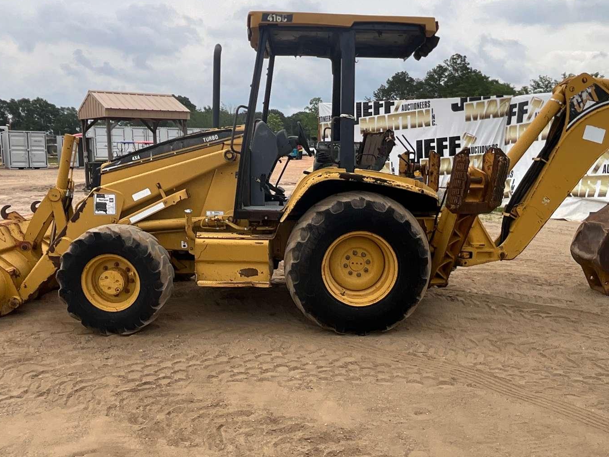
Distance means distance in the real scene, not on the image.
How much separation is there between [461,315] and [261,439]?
8.99 feet

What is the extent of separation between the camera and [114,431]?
10.4 feet

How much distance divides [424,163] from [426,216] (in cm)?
235

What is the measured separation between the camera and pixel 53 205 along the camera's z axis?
5156 mm

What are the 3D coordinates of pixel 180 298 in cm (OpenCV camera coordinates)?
(-124, 70, 566)

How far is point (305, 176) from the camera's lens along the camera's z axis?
16.8 feet

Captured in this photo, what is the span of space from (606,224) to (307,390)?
382 centimetres

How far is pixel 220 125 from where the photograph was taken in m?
5.52

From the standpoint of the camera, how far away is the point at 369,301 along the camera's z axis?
462 centimetres

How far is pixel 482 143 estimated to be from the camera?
14.1 metres

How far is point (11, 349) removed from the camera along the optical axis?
14.1 feet

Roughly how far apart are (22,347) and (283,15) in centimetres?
328

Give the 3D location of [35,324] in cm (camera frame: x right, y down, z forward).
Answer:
(-227, 81, 482)

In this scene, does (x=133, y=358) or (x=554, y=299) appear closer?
(x=133, y=358)

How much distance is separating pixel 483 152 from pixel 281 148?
10107mm

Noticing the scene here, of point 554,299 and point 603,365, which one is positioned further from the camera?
point 554,299

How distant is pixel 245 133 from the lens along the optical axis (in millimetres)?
4966

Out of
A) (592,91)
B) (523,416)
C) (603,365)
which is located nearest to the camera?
(523,416)

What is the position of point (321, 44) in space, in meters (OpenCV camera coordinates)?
(0.16, -1.62, 5.02)

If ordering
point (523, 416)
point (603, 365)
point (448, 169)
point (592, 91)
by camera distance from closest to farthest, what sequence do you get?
point (523, 416) < point (603, 365) < point (592, 91) < point (448, 169)

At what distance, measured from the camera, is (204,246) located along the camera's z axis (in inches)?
185

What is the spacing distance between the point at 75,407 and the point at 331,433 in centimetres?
157
